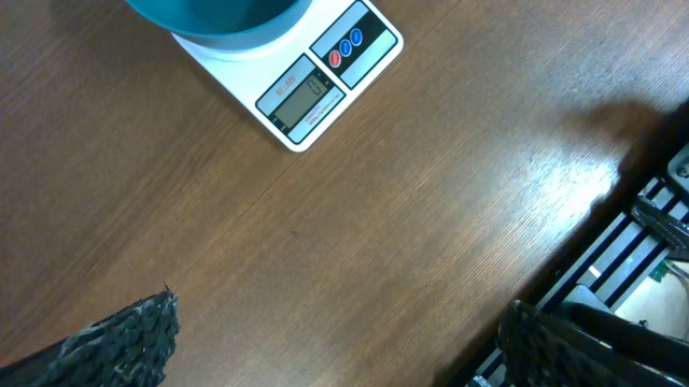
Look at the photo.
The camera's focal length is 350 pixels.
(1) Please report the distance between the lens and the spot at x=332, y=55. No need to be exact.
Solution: The spot at x=332, y=55 sits about 33 centimetres away.
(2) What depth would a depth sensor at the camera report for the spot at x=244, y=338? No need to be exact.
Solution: Estimated at 34 centimetres.
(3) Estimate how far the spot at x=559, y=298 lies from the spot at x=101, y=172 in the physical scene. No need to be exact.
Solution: Straight line: 46 centimetres.
